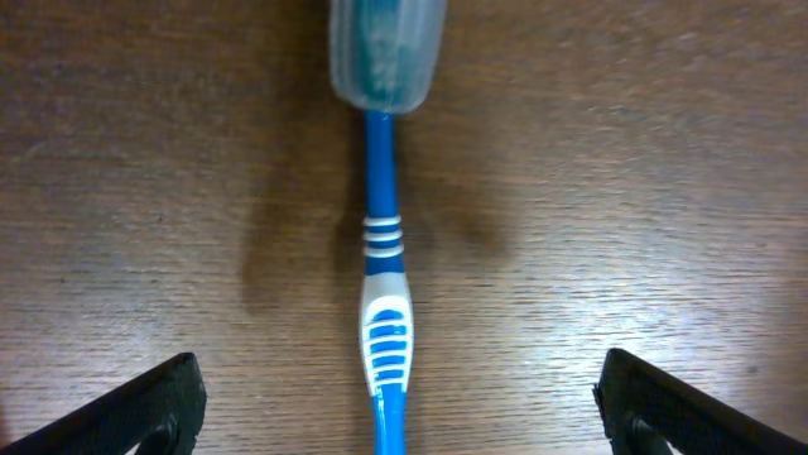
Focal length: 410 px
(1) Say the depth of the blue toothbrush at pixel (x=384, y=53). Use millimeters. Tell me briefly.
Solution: 77 millimeters, roughly.
